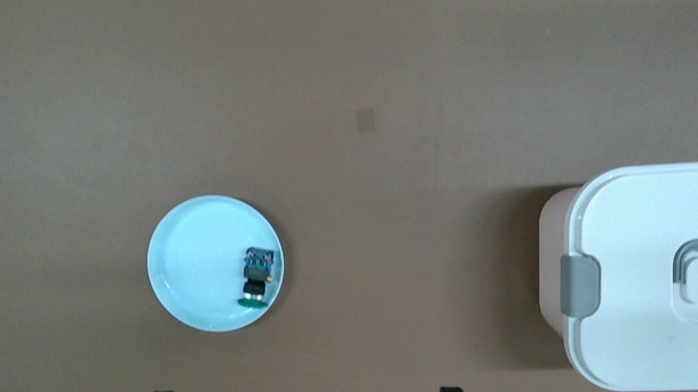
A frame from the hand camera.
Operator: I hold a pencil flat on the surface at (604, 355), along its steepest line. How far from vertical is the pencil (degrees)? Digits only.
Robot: 86
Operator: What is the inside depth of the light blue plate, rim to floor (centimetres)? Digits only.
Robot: 1.5
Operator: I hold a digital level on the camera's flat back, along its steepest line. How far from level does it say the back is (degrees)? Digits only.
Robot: 1
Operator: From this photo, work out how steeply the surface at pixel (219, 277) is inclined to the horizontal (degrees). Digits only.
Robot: 1
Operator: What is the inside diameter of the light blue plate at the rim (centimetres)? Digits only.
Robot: 17.4
